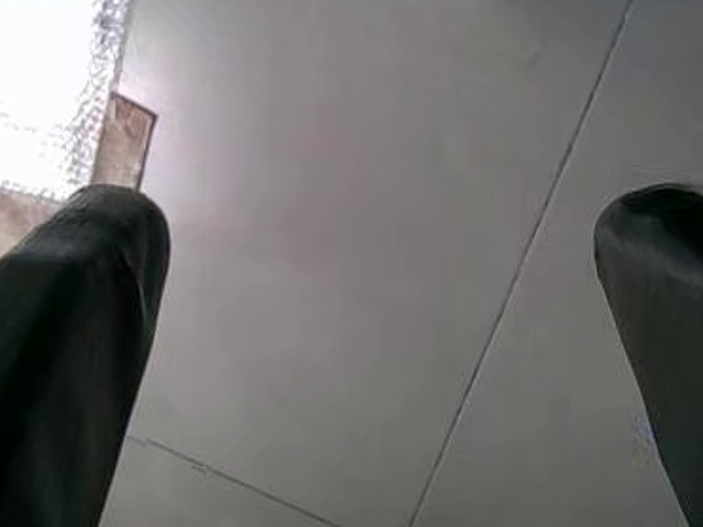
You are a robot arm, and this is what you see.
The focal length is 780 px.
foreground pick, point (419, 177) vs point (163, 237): point (163, 237)
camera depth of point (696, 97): 0.563 m
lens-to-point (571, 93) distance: 0.581 m
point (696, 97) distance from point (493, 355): 0.257 m
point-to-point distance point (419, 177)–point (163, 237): 0.529 m
